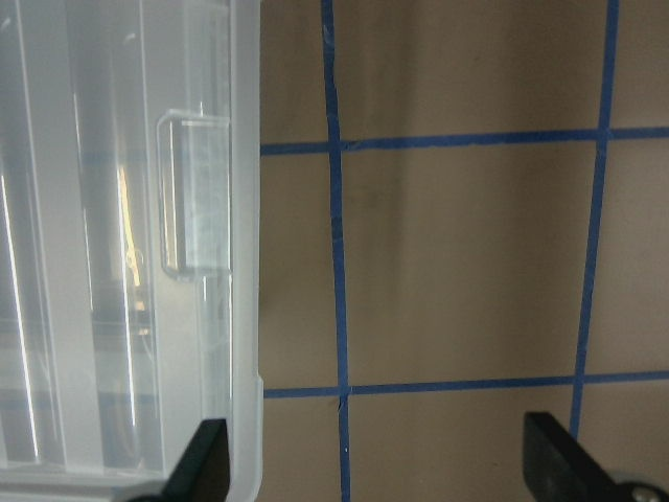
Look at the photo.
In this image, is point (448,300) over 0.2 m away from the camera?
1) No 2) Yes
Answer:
2
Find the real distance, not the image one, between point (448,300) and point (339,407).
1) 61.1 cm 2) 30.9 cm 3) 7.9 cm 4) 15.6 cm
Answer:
4
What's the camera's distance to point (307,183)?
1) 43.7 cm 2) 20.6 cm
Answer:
1
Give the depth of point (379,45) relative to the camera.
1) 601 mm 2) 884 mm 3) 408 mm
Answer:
3
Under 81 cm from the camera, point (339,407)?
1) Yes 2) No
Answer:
1
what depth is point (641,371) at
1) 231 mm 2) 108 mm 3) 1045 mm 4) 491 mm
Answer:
4
